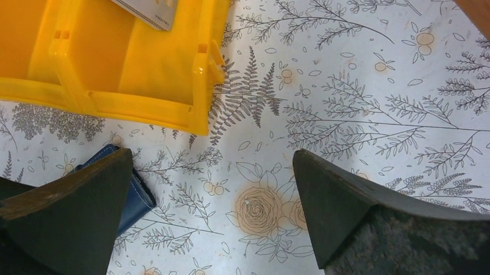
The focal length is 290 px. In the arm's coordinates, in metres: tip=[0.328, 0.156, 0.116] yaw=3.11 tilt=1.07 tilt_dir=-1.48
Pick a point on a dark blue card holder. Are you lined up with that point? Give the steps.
Dark blue card holder: at (140, 199)
Spot straight below the gripper: (242, 162)
Error right in the picture ≈ -0.090 m
Error up in the picture ≈ -0.032 m
Picture right, in the arm's axes = (cos(yaw), sin(yaw)) = (cos(3.11), sin(3.11)) = (-1.000, 0.032)
Picture up, in the arm's axes = (-sin(yaw), cos(yaw)) = (-0.032, -1.000)
Move = error right × picture right + error up × picture up = -0.090 × (-1.000, 0.032) + (-0.032) × (-0.032, -1.000) = (0.091, 0.029) m
Goal = tip + move = (0.328, 0.156) + (0.091, 0.029) = (0.419, 0.185) m
Length of the move = √(0.091² + 0.029²) = 0.096 m
Lined up (within 0.02 m)? 0.096 ≥ 0.02, so no
